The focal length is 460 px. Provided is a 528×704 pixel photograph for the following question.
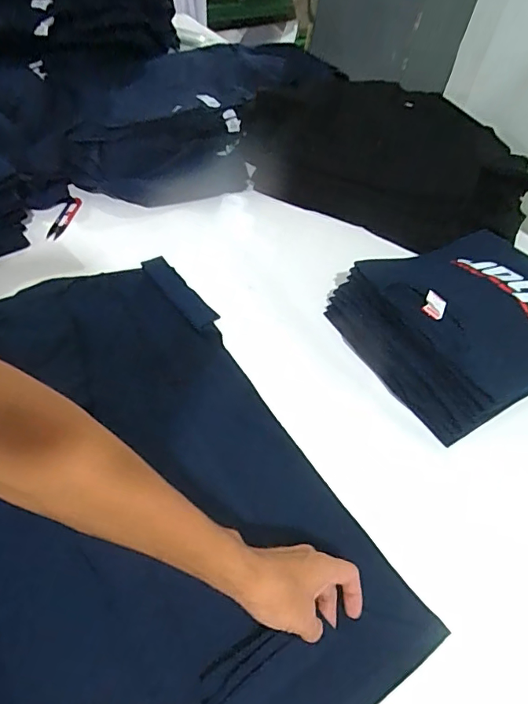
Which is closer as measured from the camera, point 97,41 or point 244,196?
point 244,196

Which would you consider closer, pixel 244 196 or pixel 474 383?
pixel 474 383

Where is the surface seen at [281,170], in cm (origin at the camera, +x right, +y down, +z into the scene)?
(3.9, -40.1, 102.0)

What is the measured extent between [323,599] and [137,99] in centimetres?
120.1

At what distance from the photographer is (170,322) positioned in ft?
2.323

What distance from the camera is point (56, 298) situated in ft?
2.435

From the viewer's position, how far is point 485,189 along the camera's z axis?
911 millimetres

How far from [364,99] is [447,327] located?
22.66 inches

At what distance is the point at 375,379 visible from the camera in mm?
712

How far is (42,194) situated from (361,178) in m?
0.646

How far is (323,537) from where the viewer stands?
0.532 metres

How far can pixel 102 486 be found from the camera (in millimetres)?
341

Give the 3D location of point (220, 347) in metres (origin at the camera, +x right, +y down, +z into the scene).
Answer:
(-0.064, -0.006, 0.682)

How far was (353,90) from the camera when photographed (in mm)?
966

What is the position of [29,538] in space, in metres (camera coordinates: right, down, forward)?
(-0.256, 0.204, 0.505)

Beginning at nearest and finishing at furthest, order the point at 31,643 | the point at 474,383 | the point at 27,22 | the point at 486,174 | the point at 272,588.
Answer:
the point at 272,588, the point at 31,643, the point at 474,383, the point at 486,174, the point at 27,22

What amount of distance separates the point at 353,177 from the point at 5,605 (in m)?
0.957

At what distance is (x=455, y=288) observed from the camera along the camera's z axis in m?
0.698

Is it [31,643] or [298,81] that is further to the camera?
[298,81]

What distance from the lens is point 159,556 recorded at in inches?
14.97

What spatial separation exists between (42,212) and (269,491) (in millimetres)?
662

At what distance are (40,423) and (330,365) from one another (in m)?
0.515

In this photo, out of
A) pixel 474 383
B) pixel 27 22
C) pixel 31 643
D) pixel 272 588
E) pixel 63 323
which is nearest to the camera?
pixel 272 588
